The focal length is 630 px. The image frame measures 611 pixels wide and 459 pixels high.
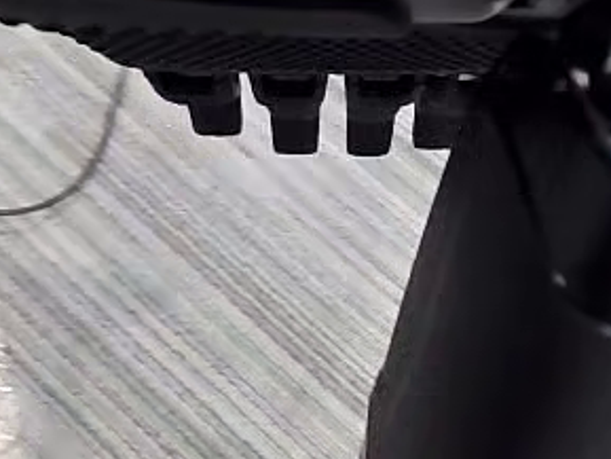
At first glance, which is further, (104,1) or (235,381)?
(235,381)

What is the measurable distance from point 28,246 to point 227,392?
24.5 cm

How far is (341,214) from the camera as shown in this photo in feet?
2.193

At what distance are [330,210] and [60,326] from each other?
29.1 centimetres

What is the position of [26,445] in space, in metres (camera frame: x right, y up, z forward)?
(-0.259, -0.200, 0.615)

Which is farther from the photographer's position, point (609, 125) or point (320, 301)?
point (320, 301)

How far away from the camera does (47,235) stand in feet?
2.125

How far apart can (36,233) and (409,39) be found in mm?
647

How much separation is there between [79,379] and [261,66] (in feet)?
2.002

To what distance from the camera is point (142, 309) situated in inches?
25.25

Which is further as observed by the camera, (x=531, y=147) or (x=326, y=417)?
(x=326, y=417)

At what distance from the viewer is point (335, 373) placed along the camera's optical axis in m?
0.643

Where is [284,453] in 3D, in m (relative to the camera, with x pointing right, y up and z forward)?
(-0.020, -0.217, 0.627)

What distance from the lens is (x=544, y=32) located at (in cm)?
5.9

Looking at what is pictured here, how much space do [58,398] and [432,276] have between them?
2.041 ft

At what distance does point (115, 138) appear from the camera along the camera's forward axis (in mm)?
668

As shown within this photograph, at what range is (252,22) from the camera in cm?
6.3

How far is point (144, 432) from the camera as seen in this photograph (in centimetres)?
62.3

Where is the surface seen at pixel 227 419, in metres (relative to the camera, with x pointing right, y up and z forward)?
(-0.076, -0.185, 0.629)

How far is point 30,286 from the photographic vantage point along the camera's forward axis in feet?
2.097

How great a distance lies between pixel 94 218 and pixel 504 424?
0.641 metres
